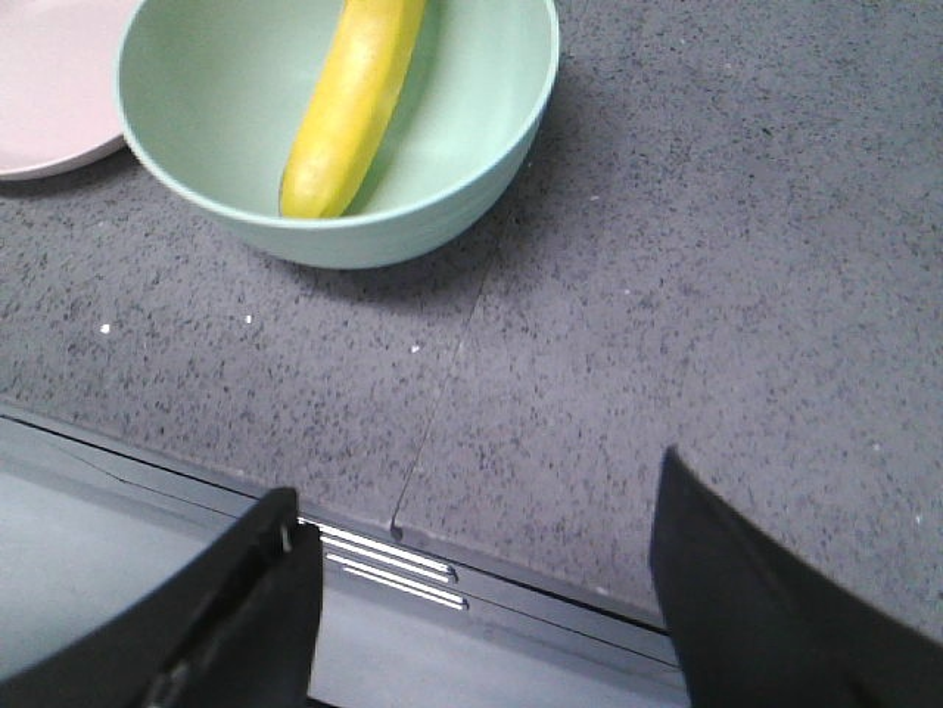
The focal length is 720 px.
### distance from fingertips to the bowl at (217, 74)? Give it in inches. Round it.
Estimated at 13 in.

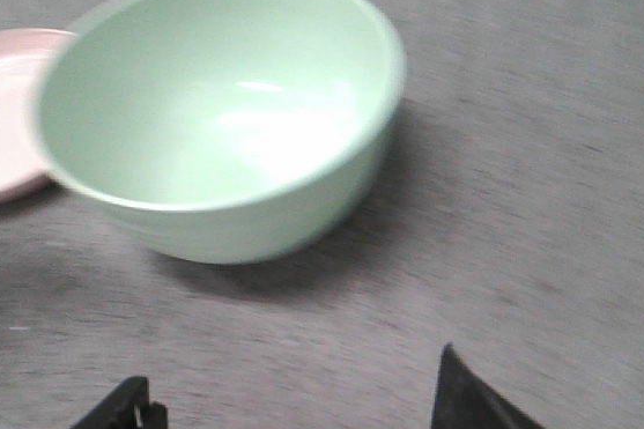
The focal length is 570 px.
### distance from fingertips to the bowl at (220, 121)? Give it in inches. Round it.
Estimated at 12 in.

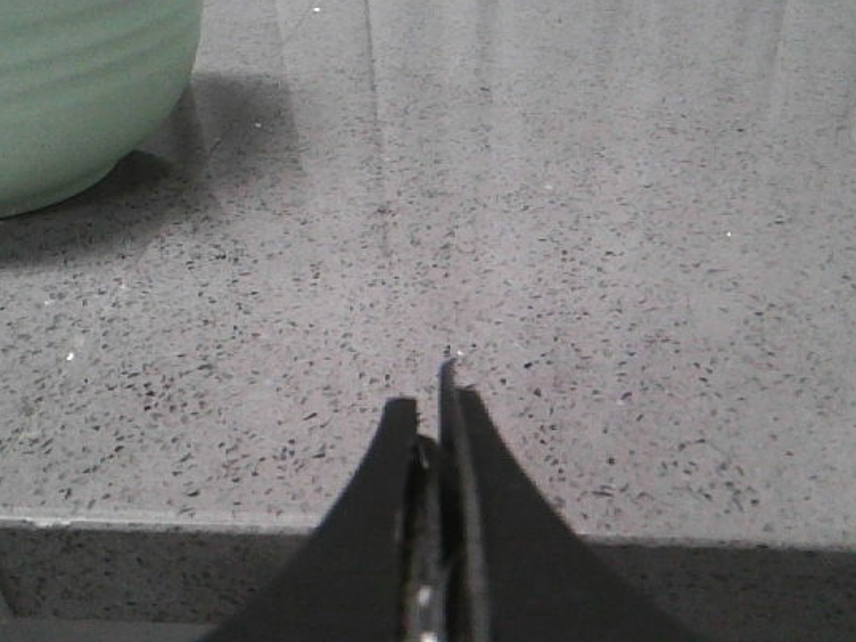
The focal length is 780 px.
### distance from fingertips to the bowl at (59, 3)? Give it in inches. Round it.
Estimated at 8 in.

